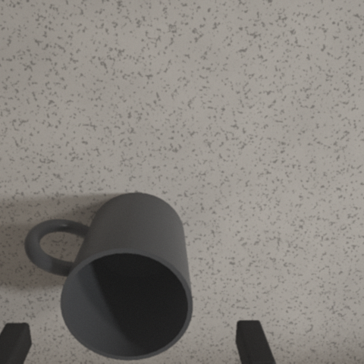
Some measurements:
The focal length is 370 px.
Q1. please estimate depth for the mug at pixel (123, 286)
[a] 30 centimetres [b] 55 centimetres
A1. a

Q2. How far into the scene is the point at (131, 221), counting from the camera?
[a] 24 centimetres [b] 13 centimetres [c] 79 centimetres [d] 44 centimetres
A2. a

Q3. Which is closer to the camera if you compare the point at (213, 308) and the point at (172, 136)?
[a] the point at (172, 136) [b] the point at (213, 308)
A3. a

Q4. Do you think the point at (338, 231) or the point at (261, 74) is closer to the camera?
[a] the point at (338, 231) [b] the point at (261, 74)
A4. b

